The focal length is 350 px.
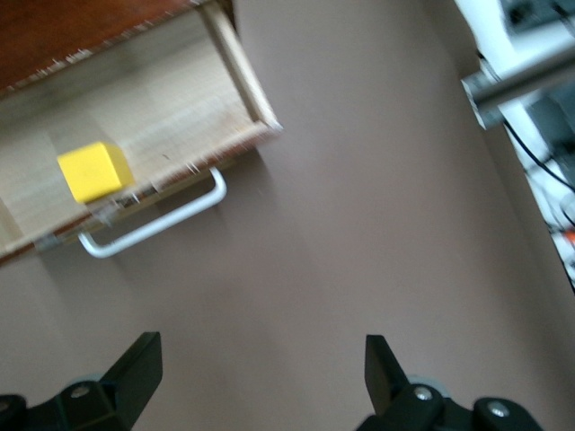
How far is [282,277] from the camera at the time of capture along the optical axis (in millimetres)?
547

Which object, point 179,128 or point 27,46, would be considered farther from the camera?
point 179,128

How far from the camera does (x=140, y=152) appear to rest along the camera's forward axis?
1.311 ft

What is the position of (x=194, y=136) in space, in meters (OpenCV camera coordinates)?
(-0.111, -0.094, 0.405)

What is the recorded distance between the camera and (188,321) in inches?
21.11

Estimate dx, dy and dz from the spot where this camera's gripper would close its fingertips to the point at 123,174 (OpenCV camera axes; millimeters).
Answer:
(-167, -105, 207)

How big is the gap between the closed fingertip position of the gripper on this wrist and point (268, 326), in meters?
0.402

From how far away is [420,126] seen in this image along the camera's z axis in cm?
55.7

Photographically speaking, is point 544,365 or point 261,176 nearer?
point 261,176

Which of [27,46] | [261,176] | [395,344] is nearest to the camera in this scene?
[27,46]

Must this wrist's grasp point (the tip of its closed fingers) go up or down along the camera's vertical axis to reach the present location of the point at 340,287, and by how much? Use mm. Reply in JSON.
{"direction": "down", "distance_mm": 54}

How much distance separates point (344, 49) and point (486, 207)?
0.347 m

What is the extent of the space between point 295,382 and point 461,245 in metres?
0.354

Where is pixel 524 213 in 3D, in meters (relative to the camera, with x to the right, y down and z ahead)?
(0.396, -0.006, 0.583)

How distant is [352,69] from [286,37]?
114 millimetres

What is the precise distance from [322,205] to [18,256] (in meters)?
0.387

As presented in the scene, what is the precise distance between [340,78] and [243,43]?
0.156 m

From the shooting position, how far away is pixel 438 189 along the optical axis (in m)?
0.566

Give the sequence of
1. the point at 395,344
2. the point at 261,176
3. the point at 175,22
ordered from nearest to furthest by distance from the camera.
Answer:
1. the point at 175,22
2. the point at 261,176
3. the point at 395,344

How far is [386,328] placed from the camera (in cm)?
56.9

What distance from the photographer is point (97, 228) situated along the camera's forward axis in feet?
1.234

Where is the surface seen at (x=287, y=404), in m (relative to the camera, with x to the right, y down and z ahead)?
(-0.004, 0.304, 0.559)

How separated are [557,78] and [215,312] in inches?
23.15

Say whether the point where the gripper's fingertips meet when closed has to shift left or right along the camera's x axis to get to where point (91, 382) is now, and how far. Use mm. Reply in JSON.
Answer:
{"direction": "left", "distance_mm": 53}

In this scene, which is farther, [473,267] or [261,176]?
[473,267]

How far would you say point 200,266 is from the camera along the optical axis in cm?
53.4

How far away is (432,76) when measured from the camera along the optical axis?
55.5 centimetres
